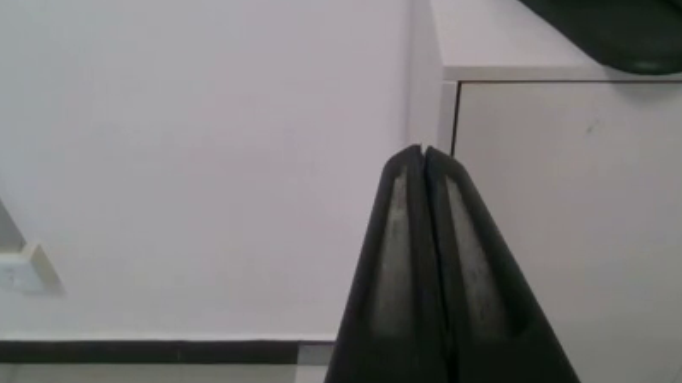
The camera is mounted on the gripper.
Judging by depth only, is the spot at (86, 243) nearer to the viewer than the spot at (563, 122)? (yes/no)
no
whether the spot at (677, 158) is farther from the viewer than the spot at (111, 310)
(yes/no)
no
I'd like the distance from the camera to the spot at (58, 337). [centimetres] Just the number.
87.2
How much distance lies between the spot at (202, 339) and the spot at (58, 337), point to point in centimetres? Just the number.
21.6
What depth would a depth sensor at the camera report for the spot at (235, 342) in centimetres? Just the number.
85.8
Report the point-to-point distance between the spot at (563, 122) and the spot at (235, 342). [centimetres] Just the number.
68.2
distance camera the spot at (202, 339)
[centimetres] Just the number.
86.2
